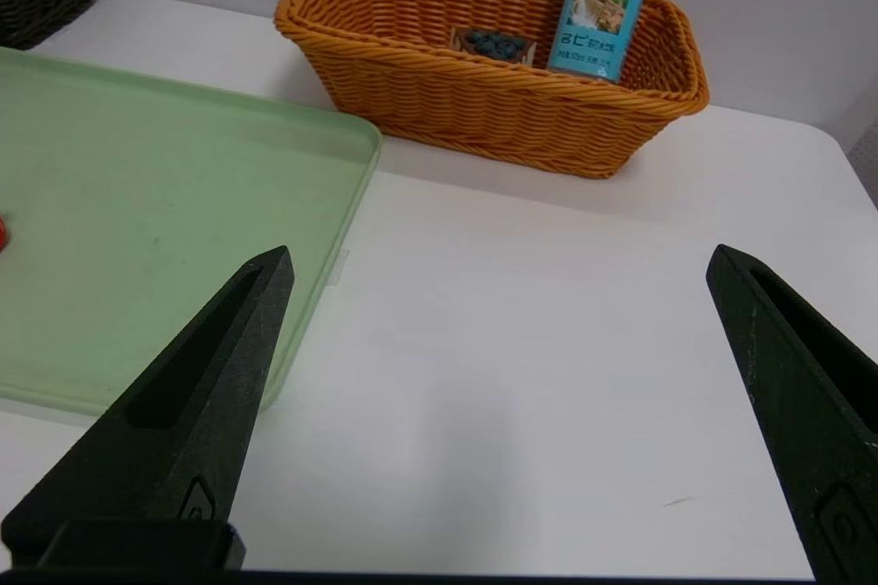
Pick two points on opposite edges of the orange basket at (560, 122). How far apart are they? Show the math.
Actual size ≈ 27.4 cm
Edge pixels: (280, 31), (707, 100)
Apparent size = √((707 - 280)² + (100 - 31)²) = 433 px
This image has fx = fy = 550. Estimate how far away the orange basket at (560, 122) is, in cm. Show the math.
Distance from the camera = focal length × actual size / apparent size = 550 × 27.4 / 433 = 34.8 cm
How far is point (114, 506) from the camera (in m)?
0.067
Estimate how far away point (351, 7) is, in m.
0.455
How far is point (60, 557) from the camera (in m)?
0.061
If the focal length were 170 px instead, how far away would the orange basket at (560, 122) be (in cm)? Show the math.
Distance from the camera = focal length × actual size / apparent size = 170 × 27.4 / 433 = 10.8 cm
